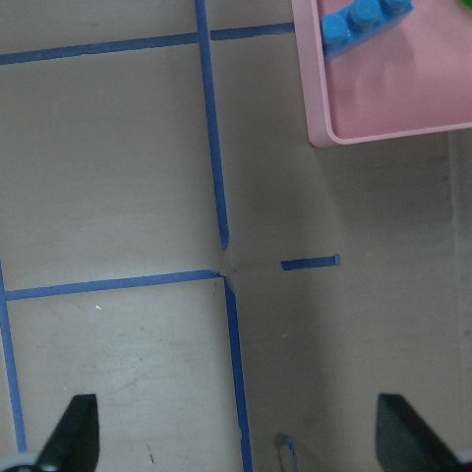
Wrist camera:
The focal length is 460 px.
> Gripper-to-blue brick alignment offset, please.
Right 4.9 inches, up 8.6 inches.
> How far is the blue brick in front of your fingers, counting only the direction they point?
10.4 inches.
